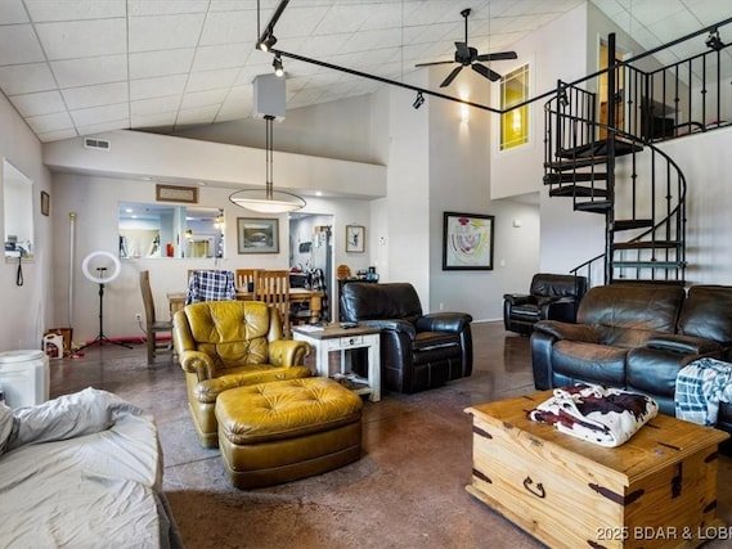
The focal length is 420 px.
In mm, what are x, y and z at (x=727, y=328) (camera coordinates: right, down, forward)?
(2690, 402, 3143)

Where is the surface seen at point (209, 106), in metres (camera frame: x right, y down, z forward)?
(-2.14, -2.30, 5.81)

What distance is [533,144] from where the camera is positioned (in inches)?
284

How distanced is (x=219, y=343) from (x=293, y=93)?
5.03m

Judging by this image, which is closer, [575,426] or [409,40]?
[575,426]

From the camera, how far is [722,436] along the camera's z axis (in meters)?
1.85

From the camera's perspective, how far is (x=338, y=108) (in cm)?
815

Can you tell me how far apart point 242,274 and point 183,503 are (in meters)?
3.58

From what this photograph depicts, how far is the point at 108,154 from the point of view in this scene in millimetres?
5630

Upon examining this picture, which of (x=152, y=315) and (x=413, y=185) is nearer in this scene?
(x=152, y=315)

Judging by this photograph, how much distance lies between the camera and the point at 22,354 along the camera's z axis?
3.18 meters

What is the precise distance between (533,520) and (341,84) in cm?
685

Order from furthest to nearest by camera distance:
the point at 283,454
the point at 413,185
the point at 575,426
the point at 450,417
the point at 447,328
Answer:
the point at 413,185 → the point at 447,328 → the point at 450,417 → the point at 283,454 → the point at 575,426

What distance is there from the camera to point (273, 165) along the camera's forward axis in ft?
22.4

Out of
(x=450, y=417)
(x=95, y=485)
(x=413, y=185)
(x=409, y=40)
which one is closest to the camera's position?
(x=95, y=485)

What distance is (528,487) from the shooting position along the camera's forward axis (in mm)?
1853

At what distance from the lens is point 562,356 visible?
351 centimetres

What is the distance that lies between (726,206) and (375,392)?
4625mm

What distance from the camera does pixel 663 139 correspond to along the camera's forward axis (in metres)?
5.45

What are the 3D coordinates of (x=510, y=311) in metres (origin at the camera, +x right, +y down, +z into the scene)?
(2.27, 0.59, 6.68)

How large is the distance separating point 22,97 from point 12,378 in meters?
2.53

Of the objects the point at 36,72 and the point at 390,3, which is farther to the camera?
the point at 390,3

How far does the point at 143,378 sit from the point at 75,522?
3386 millimetres
